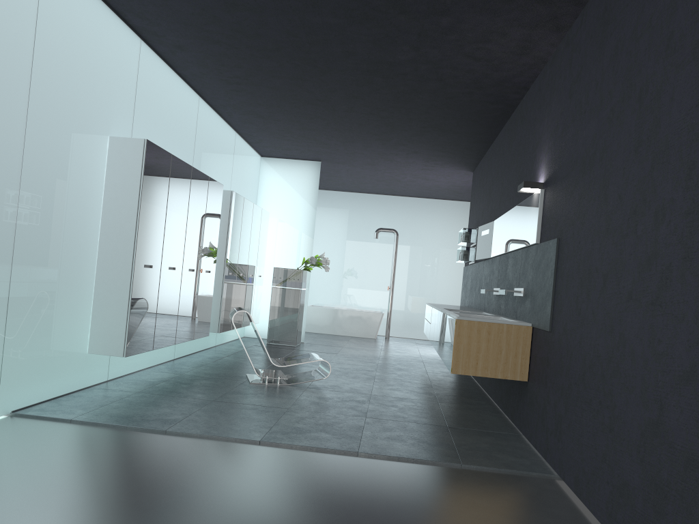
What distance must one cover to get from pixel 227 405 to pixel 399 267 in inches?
419

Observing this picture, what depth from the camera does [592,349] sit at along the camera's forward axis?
13.4ft

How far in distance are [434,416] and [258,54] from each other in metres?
4.44

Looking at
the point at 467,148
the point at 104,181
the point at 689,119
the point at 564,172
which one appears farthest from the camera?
the point at 467,148

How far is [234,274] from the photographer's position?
989 cm

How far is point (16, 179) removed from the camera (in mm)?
4737

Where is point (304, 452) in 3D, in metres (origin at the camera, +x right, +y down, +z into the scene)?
(-0.35, 1.36, 4.64)

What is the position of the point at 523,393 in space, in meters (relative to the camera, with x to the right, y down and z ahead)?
(1.72, 1.17, 6.00)

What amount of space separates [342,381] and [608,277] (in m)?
4.72

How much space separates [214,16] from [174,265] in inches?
112

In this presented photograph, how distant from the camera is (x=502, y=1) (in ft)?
16.7

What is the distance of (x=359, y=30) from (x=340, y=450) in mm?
3962

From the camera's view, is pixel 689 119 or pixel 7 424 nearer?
pixel 689 119

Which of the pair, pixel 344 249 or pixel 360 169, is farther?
pixel 344 249

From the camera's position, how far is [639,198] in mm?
3504

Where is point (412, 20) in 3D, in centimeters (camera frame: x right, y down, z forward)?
(59, -236, 561)

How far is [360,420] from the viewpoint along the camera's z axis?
5.84 m

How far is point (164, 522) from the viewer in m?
3.14

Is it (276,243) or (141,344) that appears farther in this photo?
(276,243)

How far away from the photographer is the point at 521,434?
19.3ft

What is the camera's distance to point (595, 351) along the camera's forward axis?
13.1ft

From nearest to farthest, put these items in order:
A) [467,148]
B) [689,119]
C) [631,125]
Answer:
[689,119] → [631,125] → [467,148]

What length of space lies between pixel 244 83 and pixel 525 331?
4.80 m
